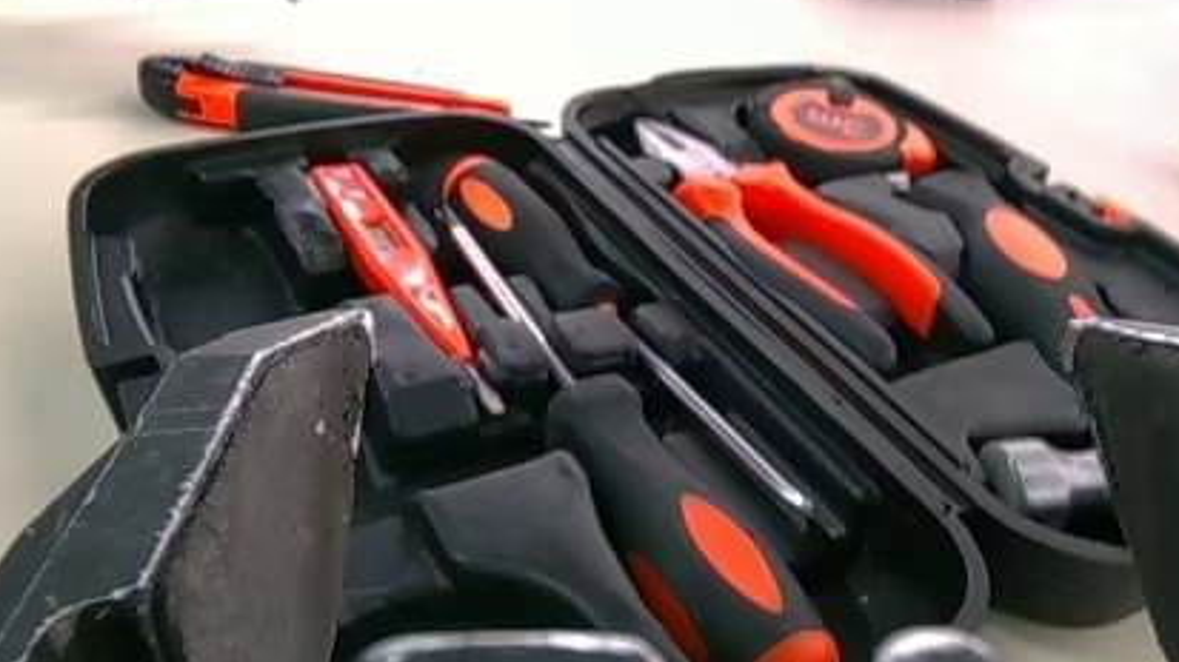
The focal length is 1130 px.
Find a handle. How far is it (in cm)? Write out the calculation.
Location: (715, 586)
Opposite edges: (639, 586), (731, 514)
Size in pixels = √((731 − 639)² + (586 − 514)²) = 117 px
Actual size ≈ 2.3 cm
Depth = focal length × actual size ÷ size in pixels = 1130 × 2.3 ÷ 117 = 22.2 cm
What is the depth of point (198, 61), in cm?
40.0
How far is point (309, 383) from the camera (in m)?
0.086
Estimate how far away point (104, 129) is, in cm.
39.4
